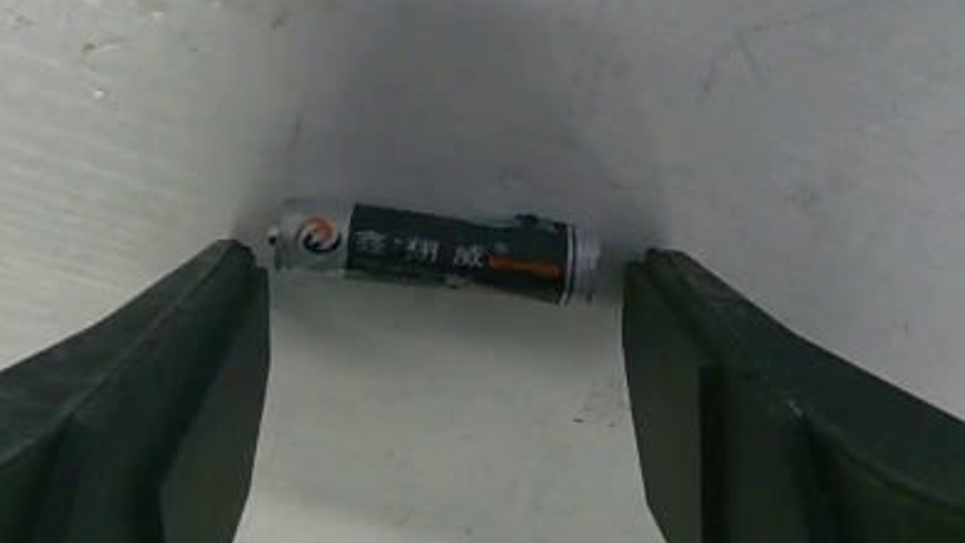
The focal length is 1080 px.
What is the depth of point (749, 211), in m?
0.145
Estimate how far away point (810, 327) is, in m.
0.154
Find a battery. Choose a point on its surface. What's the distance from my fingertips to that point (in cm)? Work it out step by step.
Where the fingertips would meet: pixel (444, 261), depth ≈ 14.9 cm
Battery: pixel (521, 255), depth ≈ 14.3 cm
Forward = object depth − fingertip depth = 14.3 − 14.9 = -0.6 cm
Right of the fingertips ≈ 1.0 cm
Down from the fingertips ≈ -0.1 cm
Distance = √(forward² + right² + down²) = √((-0.6)² + 1.0² + (-0.1)²) = 1.2 cm
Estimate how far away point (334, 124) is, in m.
0.140
